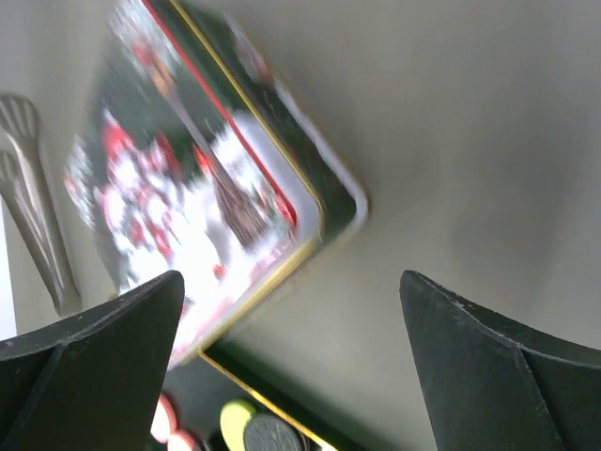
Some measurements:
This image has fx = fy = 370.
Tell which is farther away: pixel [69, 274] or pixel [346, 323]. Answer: Pixel [69, 274].
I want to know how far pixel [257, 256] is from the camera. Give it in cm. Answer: ~16.6 cm.
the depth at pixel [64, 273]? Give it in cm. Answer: ~45.8 cm.
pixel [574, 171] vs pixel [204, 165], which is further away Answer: Pixel [204, 165].
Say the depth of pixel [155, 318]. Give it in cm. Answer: ~11.9 cm.
